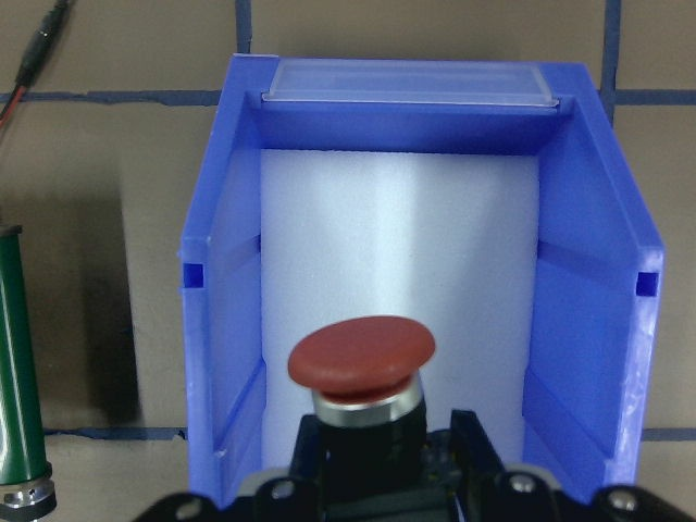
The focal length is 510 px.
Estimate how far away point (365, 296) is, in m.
0.324
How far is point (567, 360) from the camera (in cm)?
27.7
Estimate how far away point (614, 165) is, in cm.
24.1
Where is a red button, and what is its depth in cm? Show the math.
Position in the image: (365, 358)
Opposite edges: (288, 371), (434, 347)
Size in the image = sqrt((434 - 288)^2 + (371 - 347)^2) = 148 px
True size: about 4.3 cm
Depth = focal length * true size / size in the image = 510 * 4.3 / 148 = 14.8 cm
